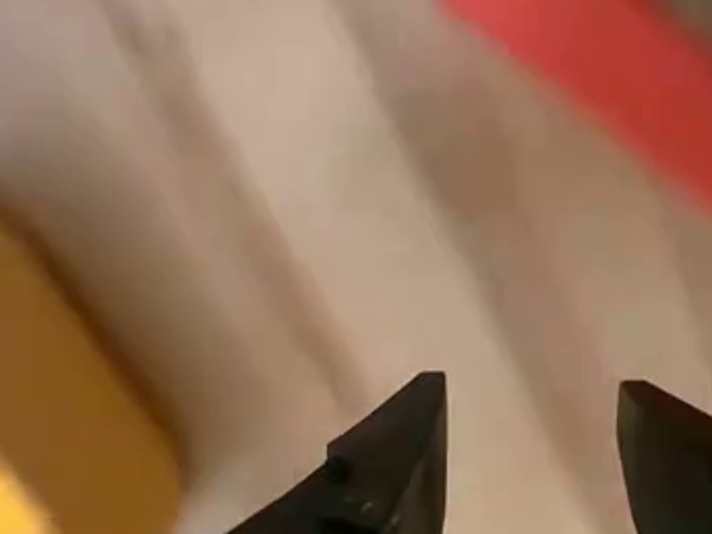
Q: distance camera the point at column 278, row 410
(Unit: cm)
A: 19 cm
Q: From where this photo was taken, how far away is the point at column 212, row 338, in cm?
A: 19 cm
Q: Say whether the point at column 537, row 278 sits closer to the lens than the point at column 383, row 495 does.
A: no
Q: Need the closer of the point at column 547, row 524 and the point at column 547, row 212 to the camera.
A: the point at column 547, row 212
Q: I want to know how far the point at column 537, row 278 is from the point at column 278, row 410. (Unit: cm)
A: 8 cm
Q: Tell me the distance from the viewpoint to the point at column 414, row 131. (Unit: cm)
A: 16 cm
